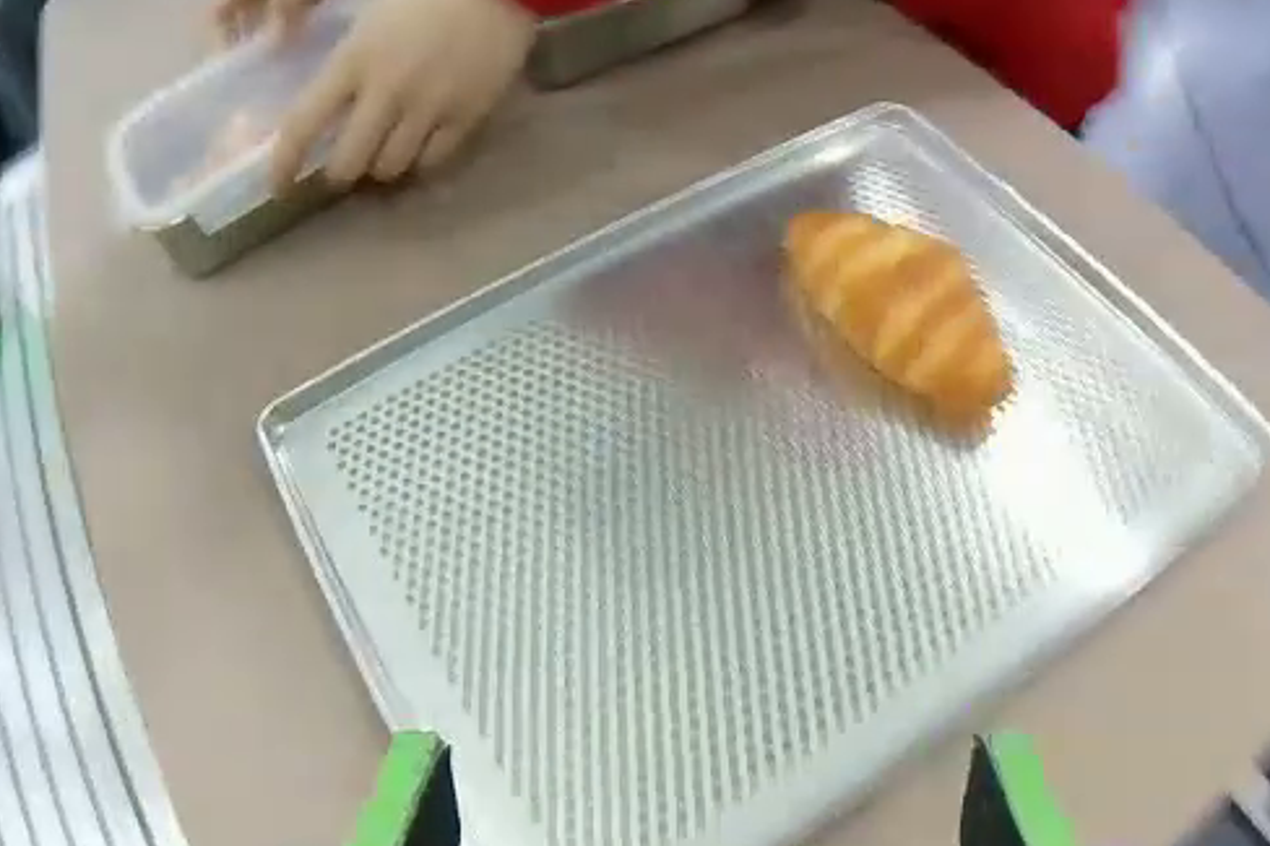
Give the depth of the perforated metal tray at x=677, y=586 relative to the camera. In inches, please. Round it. Approximately 15 inches.
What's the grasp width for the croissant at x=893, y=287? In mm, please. Approximately 66 millimetres.
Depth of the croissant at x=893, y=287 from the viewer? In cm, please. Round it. Approximately 41 centimetres.
